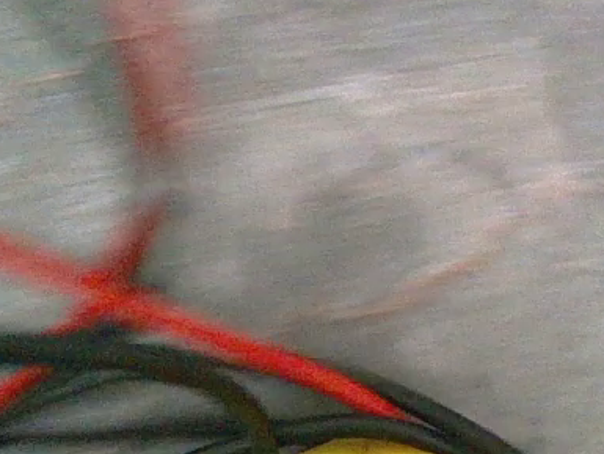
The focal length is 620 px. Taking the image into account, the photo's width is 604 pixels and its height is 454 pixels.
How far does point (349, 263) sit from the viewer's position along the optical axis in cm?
9.6

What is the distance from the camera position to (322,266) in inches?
3.80

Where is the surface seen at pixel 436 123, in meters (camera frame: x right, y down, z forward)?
(0.022, -0.017, 0.097)

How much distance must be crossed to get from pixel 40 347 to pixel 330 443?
4.4 cm

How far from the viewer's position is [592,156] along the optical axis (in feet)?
0.314

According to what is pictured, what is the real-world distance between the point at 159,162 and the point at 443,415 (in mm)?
59

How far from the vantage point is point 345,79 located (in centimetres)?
9.8

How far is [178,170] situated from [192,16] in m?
0.024

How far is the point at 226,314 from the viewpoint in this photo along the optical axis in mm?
97

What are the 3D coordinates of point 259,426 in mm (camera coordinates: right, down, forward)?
(-6, 29, 90)

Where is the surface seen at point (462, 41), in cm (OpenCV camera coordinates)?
(2.6, -3.0, 9.8)

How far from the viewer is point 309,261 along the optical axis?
0.317ft

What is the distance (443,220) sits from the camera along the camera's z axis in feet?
0.315

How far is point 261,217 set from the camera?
0.097 metres

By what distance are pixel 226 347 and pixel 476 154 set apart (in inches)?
1.95

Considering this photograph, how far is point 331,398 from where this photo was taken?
0.310 feet

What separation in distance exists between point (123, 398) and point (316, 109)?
0.176 feet
